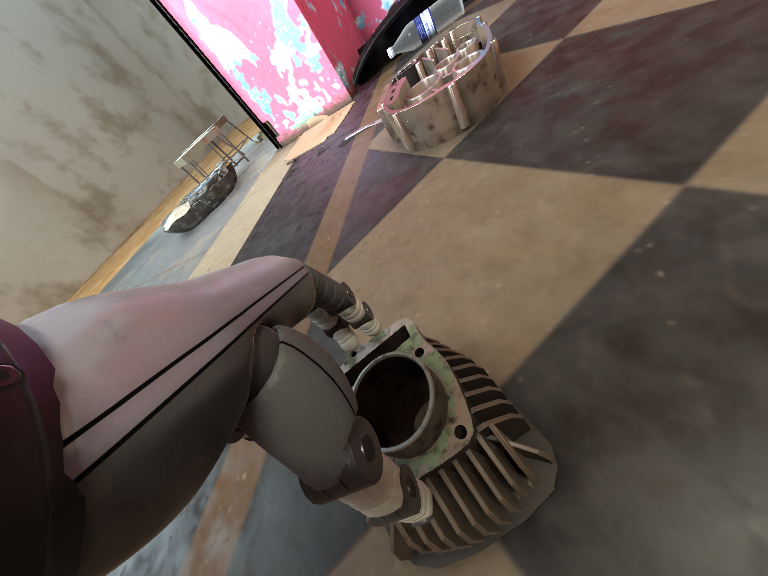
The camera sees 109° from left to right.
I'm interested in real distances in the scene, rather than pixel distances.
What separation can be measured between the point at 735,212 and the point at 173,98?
5254 mm

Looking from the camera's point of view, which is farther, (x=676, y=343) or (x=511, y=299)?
(x=511, y=299)

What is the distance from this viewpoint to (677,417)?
0.173 metres

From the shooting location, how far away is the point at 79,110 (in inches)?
112.05

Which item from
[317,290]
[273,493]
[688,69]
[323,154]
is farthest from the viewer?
[323,154]

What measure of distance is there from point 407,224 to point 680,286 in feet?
1.028

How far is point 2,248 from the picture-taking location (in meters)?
2.260

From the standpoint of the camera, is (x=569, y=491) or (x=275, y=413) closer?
(x=275, y=413)

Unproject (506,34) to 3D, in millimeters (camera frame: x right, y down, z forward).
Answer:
(299, -618, 676)

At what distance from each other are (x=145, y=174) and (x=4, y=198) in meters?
1.150

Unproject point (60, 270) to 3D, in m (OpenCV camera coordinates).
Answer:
(-2.925, -0.158, 2.509)

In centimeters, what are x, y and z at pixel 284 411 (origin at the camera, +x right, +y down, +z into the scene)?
(-2.5, 3.1, 7.0)

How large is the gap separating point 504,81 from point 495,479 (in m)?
0.612

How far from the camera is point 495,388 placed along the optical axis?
0.639 ft

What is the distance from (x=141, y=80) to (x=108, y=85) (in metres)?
0.424

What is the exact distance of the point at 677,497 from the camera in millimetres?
156

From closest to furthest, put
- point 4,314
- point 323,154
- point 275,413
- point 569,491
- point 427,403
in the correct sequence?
point 275,413 < point 569,491 < point 427,403 < point 323,154 < point 4,314

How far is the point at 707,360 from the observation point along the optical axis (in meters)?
0.181

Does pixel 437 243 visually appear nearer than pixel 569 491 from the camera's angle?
No

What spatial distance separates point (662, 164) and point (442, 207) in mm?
236

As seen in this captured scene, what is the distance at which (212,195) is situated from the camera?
1.286 metres

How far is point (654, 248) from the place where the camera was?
0.235m

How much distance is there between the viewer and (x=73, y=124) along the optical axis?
2.785 meters
